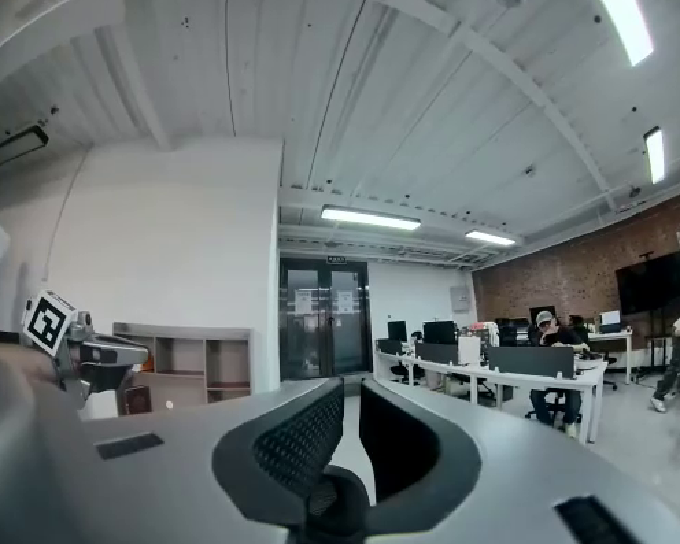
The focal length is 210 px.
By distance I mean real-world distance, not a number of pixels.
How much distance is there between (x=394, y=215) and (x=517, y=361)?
1.883 metres

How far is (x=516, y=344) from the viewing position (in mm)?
2785

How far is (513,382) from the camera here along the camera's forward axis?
1334 millimetres

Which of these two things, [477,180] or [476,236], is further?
[476,236]

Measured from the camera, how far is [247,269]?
4.270ft

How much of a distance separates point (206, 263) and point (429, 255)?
4377mm

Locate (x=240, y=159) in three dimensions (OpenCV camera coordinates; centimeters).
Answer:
(-79.7, -89.6, 148.2)

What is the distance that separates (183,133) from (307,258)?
313.6 centimetres

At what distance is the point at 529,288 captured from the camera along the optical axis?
3.360 meters

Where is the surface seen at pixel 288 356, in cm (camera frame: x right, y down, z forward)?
(-100.0, 162.2, 376.9)

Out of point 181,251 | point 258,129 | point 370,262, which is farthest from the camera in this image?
point 370,262

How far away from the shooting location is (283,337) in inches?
150.99

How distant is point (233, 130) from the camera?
1489mm

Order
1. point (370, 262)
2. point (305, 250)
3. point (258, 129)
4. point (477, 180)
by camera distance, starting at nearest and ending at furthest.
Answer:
1. point (258, 129)
2. point (477, 180)
3. point (305, 250)
4. point (370, 262)

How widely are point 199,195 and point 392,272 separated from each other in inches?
156.79

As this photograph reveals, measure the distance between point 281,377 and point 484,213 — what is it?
459.4 cm

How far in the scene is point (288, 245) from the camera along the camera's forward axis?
3.711 meters

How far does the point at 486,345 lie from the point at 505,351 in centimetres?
48.0

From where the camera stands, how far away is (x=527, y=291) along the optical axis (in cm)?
342.4

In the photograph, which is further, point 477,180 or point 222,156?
point 477,180

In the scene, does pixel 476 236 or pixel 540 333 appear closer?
pixel 540 333

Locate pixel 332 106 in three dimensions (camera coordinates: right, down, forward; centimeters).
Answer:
(-7.2, -126.2, 135.5)

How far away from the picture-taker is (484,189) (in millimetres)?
2262
